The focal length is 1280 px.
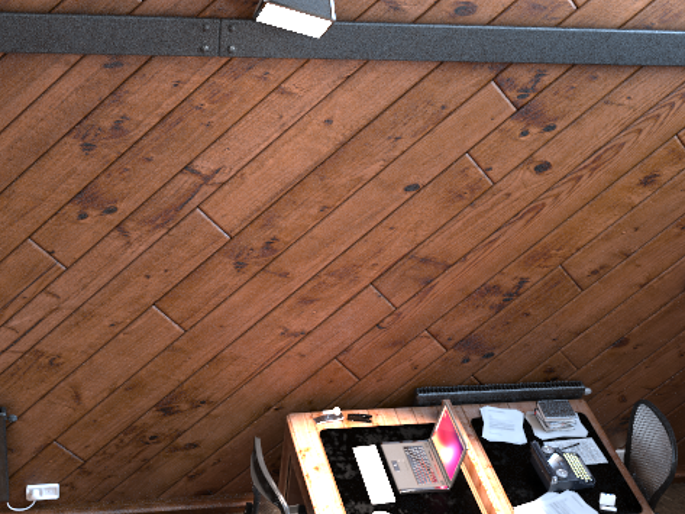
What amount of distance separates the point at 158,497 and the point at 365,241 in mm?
1923

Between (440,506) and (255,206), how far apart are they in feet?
5.73

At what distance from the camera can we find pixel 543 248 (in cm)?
681

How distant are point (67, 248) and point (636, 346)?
3.25m

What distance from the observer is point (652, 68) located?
6384 mm

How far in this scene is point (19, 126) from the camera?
5808 millimetres

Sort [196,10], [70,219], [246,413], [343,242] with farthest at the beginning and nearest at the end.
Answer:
[246,413] → [343,242] → [70,219] → [196,10]

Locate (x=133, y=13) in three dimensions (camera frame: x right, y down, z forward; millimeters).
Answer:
(-902, -1046, 5662)

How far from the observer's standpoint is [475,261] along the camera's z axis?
675 centimetres

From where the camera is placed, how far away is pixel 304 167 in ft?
20.5

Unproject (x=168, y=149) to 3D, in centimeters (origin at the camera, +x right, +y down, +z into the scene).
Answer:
(-81, -49, 603)

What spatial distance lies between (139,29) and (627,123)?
8.15ft

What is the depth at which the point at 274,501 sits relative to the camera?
5.83 m

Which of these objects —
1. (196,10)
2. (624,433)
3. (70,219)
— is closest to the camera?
(196,10)

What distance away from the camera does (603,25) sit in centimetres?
620

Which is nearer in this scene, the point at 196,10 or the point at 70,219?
the point at 196,10

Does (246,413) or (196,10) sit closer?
(196,10)

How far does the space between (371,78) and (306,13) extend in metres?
0.63

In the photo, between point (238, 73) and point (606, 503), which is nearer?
point (238, 73)

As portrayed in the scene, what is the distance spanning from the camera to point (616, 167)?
6639mm

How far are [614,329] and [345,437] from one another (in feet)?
5.52

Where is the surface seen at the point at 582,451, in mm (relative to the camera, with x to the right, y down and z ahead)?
(1294, 1043, 6848)

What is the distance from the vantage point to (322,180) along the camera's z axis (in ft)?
20.6
